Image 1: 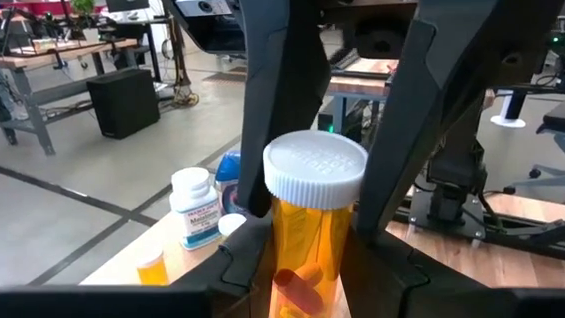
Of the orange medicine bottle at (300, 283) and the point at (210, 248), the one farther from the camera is the point at (210, 248).
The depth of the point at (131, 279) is 12.9 in.
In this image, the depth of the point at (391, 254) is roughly 2.8 in.
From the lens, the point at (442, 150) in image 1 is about 21.6 in away.
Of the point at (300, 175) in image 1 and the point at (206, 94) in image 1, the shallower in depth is the point at (300, 175) in image 1.
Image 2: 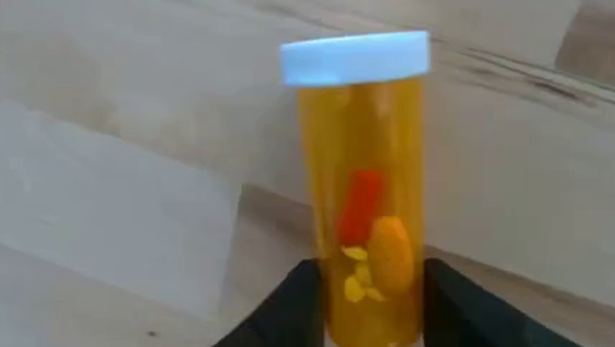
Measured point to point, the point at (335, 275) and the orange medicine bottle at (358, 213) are 0.6 in apart.
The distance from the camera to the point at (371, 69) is 3.2 in.
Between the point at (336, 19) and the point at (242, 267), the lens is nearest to the point at (336, 19).
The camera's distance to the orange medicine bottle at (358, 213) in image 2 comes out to 3.5 in.
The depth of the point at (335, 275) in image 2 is 3.7 in.
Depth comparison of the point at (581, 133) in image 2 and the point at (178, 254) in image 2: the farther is the point at (178, 254) in image 2.
